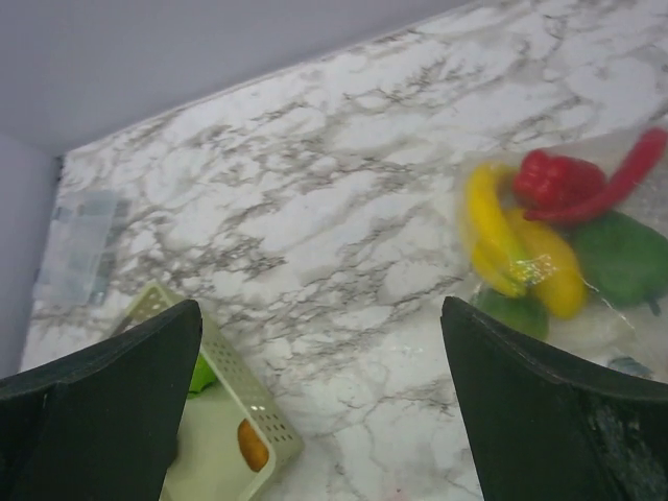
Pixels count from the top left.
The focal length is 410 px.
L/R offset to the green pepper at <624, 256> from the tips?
251 millimetres to the right.

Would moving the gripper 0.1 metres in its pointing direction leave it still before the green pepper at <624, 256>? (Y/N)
Y.

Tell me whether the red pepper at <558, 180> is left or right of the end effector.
Right.

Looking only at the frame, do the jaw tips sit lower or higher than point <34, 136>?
Lower.

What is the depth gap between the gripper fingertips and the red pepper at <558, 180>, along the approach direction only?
About 203 millimetres.

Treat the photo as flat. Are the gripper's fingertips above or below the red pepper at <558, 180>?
Below.

